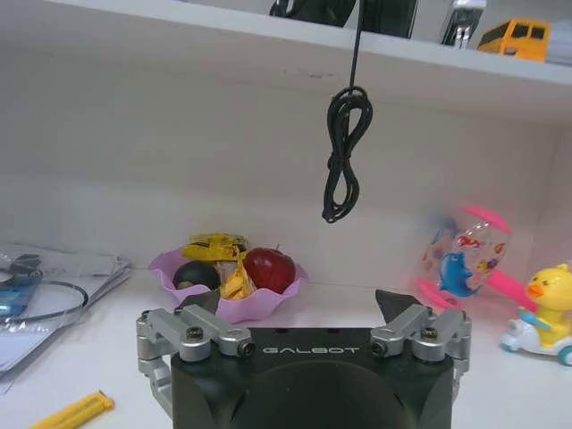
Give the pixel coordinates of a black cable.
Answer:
[343,152]

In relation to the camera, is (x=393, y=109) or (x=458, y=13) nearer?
(x=458, y=13)

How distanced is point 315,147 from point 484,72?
0.277m

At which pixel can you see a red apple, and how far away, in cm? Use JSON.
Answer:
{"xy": [271, 269], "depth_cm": 47.3}

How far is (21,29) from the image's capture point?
1.323ft

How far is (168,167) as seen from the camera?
0.571m

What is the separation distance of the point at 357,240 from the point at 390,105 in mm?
236

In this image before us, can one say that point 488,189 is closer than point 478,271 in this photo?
No

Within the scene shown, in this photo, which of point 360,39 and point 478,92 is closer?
point 360,39

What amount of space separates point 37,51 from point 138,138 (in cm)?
18.2

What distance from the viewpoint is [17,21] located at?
0.382 metres

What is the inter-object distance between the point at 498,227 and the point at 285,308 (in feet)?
1.161

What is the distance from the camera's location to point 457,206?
62.3 cm

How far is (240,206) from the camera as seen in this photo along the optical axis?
593mm

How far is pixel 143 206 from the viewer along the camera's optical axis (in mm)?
579

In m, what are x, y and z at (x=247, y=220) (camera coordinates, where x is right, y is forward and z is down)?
(-0.059, 0.598, 0.006)

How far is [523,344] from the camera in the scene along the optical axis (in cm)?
44.3

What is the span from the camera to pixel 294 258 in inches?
24.33

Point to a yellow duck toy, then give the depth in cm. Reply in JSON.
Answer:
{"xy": [546, 314], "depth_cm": 44.0}

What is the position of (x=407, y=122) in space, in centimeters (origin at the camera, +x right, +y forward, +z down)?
(21.2, 59.0, -15.9)
